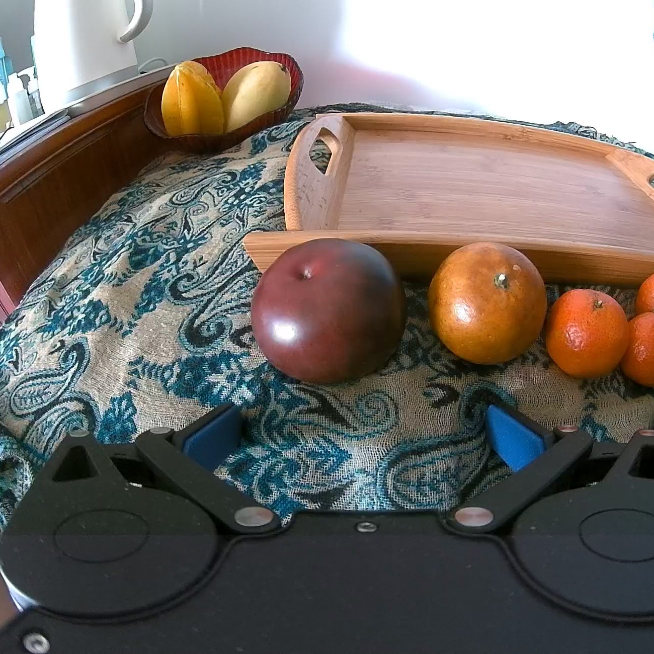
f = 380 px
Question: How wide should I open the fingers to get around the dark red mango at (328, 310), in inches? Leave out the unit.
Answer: 2.5

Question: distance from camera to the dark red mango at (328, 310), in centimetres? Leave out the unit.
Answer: 13.6

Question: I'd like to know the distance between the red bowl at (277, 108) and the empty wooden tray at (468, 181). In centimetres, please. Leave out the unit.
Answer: 26.5

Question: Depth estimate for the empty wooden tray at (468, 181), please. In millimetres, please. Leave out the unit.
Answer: 269

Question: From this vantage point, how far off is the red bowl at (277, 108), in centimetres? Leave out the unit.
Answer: 39.1

